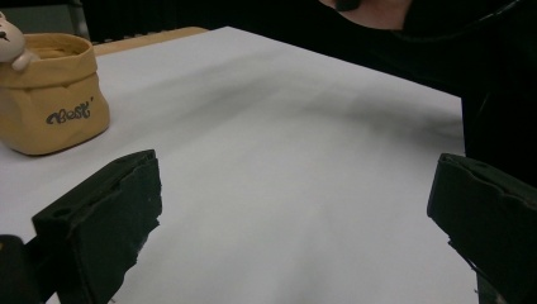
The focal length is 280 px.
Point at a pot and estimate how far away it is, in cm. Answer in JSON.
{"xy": [52, 95], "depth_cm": 20.6}
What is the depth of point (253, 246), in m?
0.185
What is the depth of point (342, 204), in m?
0.229
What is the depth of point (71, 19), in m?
1.380
